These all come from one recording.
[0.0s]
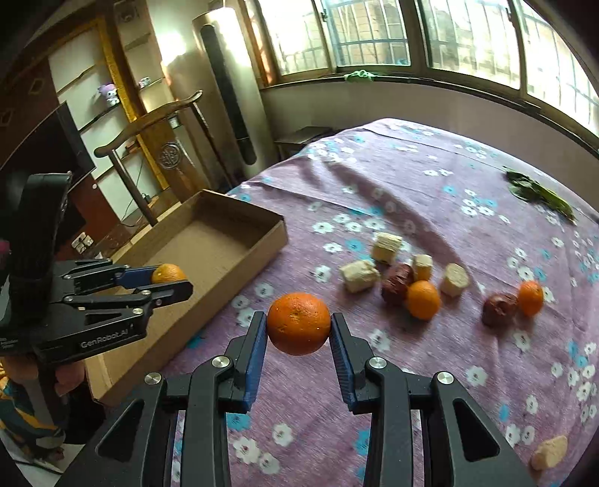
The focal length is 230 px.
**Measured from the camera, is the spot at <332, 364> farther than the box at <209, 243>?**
no

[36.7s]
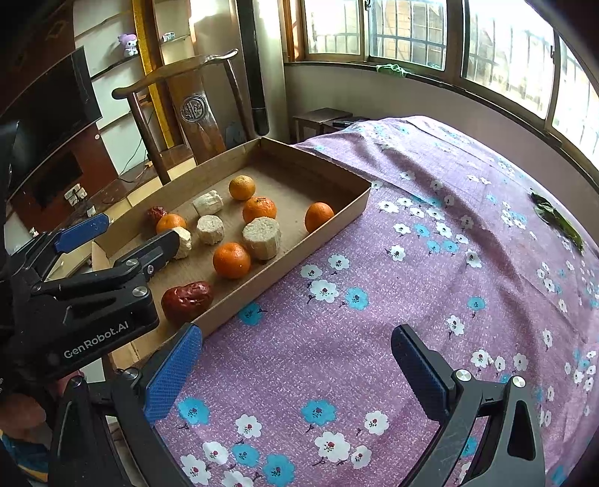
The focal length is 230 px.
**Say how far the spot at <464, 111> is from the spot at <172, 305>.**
1405 mm

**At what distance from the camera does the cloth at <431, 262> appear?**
217 mm

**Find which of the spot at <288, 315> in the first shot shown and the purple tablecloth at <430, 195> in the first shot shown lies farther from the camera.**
the purple tablecloth at <430, 195> in the first shot shown

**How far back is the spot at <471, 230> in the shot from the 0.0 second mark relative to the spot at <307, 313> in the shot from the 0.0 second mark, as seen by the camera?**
132 mm

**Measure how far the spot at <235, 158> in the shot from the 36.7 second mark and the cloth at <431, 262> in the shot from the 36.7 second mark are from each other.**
302 mm

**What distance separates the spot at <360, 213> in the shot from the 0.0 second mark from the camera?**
302 mm

